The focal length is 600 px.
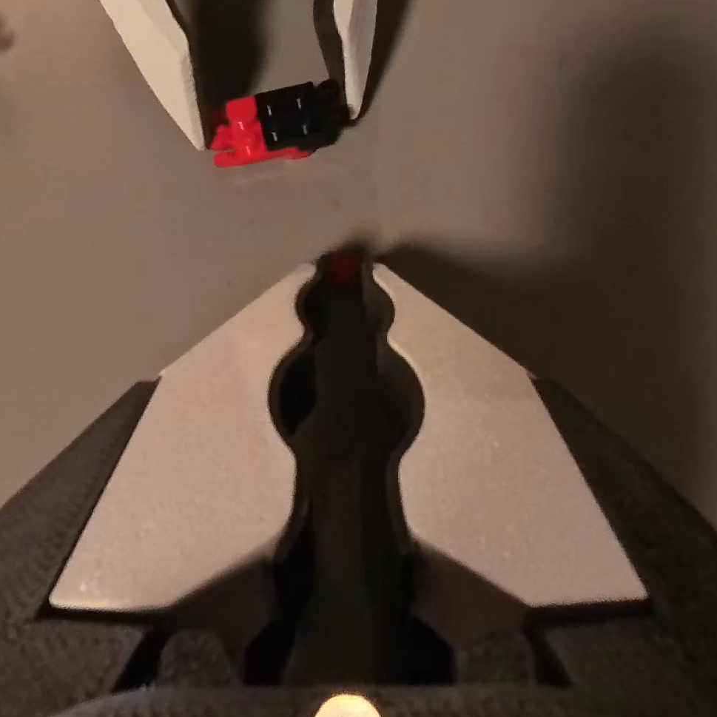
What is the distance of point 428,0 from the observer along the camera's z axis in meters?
0.174

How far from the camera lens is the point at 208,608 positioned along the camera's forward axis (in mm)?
66

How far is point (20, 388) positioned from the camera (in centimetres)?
14.6

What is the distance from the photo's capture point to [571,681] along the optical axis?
2.38 inches

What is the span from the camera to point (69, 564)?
69 mm

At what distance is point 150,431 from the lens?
0.283 ft

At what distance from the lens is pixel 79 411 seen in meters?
0.145

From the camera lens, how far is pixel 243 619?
7.0cm
